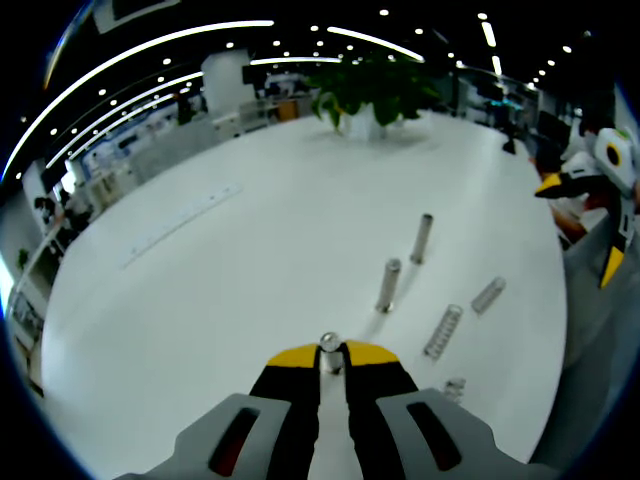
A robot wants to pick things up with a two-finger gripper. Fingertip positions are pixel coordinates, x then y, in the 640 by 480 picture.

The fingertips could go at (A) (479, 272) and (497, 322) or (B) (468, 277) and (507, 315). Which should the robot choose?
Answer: B

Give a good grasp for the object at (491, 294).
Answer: [[478, 282], [500, 306]]

